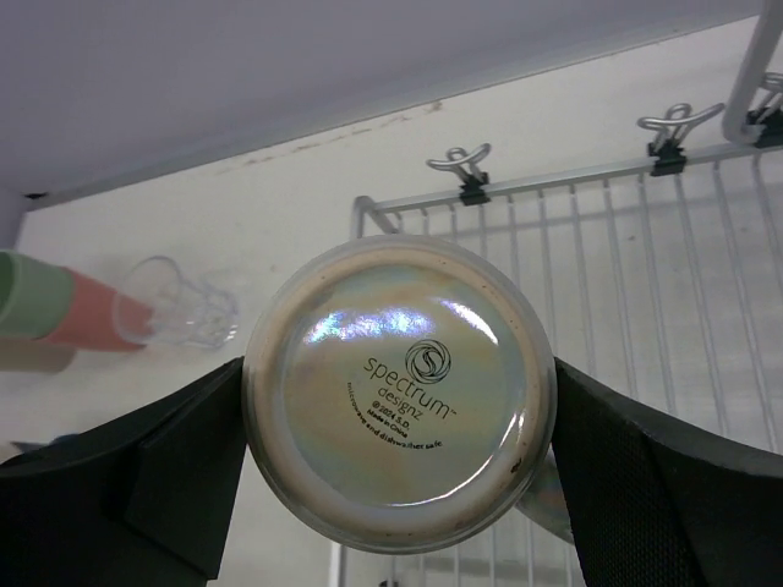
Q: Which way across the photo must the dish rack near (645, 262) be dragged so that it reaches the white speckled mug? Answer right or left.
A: left
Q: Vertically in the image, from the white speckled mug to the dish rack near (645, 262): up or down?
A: up
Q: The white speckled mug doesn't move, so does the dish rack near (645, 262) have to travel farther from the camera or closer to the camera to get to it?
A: closer
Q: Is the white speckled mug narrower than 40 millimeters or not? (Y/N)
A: N
